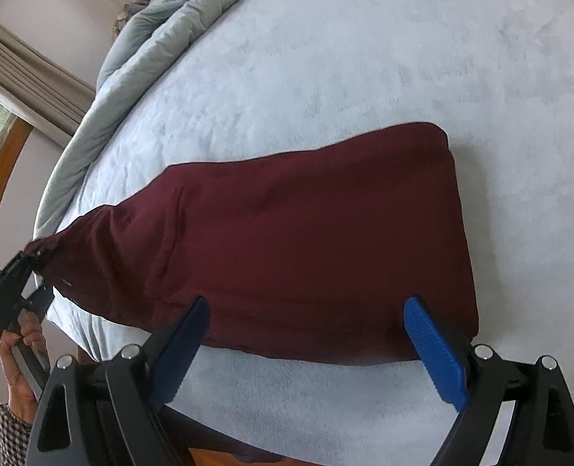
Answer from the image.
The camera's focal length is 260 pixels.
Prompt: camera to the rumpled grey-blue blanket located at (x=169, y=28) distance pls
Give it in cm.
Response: Somewhere near 57.0 cm.

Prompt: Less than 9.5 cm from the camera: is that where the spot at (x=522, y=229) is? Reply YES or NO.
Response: NO.

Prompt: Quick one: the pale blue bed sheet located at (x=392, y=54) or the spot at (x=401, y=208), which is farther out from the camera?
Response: The pale blue bed sheet located at (x=392, y=54) is further away.

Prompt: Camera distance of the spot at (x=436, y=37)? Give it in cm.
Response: Roughly 22.0 cm.

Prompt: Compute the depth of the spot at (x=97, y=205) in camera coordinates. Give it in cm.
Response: Close to 48.5 cm.

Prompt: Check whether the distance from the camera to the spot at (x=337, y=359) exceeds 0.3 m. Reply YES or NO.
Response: NO.

